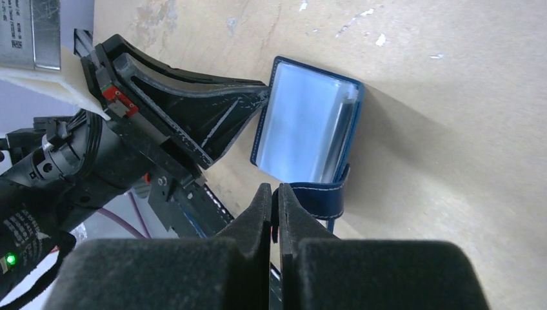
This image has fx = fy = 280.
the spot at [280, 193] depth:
12.5 cm
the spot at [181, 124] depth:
19.8 cm
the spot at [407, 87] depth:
18.0 cm
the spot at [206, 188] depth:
34.6 cm
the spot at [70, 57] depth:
15.6 cm
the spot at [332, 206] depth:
16.3 cm
